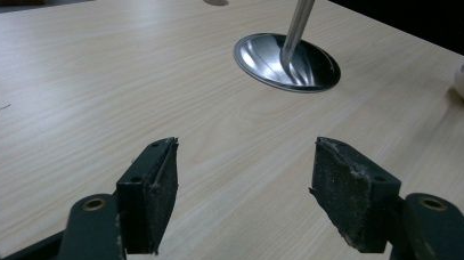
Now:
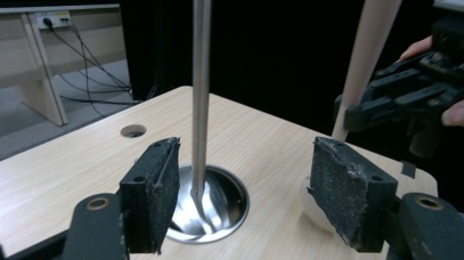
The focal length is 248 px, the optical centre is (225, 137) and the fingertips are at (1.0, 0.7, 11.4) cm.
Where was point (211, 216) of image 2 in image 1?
[297, 73]
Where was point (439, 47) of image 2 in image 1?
out of view
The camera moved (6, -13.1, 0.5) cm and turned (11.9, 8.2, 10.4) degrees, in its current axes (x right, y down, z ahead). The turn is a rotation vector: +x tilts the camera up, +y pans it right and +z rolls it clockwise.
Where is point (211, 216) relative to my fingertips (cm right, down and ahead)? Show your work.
Same point in image 1: (297, 73)
Lens distortion: small
Corrected for the turn = (297, 73) rotated by (-11.9, -8.2, -10.4) degrees = (251, 119)
Shift in y = 119 − 216 = -97 px
Pixels from centre = 119 − 137 = -18 px
Depth = (focal length × move down − pixels from centre × move ahead) / shift = (248 × (-13.1) − (-18) × 0.5) / (-97) = (-3248.8 − (-9)) / (-97) = -3239.8 / (-97) = 33.4 cm
Right of the camera = (x − centre x) × depth / focal length = (211 − 225) × 33.4 / 248 = -1.9 cm
Down from the camera = (y − centre y) × depth / focal length = (216 − 137) × 33.4 / 248 = 10.6 cm
From the fingertips = (right, down, depth) − fingertips = (-1.9, 10.6, 33.4) − (1.0, 0.7, 11.4) = (-2.9, 9.9, 22.0) cm
Between the fingers? no
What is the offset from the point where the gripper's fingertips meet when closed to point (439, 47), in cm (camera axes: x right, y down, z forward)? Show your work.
Same point in image 1: out of view, so can't triangulate
Depth by eye ≈ 22.4 cm
Right of the camera ≈ 19.5 cm
Down from the camera ≈ -8.2 cm
From the fingertips = (right, down, depth) − fingertips = (19.5, -8.2, 22.4) − (1.0, 0.7, 11.4) = (18.5, -8.9, 11.0) cm
Between the fingers? no
